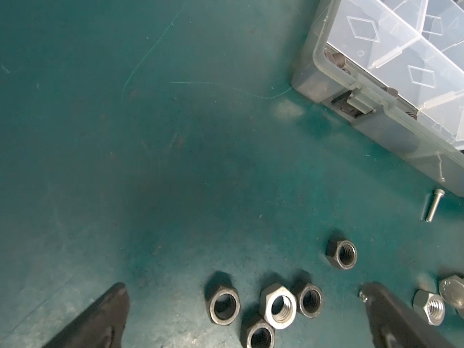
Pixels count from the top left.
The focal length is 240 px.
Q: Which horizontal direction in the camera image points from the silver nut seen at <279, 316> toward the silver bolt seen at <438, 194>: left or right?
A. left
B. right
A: B
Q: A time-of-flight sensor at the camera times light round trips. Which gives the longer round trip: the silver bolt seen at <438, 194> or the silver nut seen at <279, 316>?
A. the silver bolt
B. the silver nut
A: A
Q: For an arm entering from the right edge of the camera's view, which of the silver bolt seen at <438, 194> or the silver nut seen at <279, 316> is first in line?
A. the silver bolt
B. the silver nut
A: A
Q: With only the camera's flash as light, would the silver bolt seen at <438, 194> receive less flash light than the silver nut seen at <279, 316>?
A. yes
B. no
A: A
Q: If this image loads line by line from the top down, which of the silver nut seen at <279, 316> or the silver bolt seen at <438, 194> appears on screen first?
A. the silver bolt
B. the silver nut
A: A
